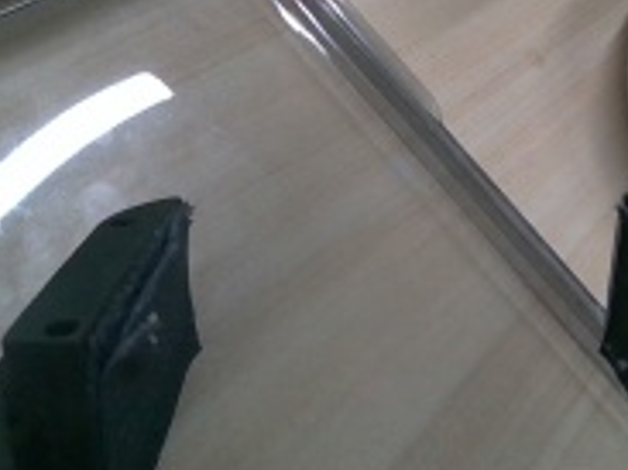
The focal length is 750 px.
Please verify whether the lens is less than 2 in from the surface at (53, 457). (yes/no)
Answer: no
How much is the distance from the surface at (53, 457) to the surface at (444, 392)? (in inches) Round it.
Answer: 4 in
Depth to the surface at (444, 392), please. (in inches) Round it.
Answer: 6 in
I'd like the distance from the camera to the surface at (561, 265). (in inches) Round it.
Answer: 7 in
Can you tell if the surface at (25, 183) is more than 8 in away from the camera? (yes/no)
Answer: no
